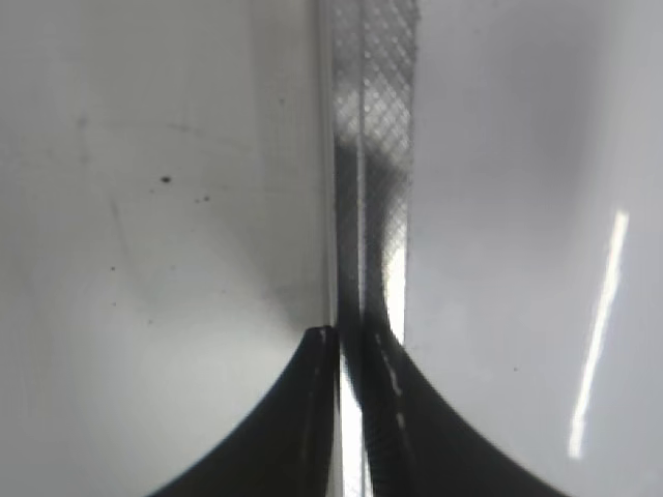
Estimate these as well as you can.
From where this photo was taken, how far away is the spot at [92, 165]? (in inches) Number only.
4.1
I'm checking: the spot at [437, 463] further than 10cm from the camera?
no
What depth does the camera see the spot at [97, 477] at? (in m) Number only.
0.135
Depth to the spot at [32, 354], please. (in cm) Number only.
11.9
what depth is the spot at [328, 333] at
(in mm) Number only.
112
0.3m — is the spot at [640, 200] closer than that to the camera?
yes
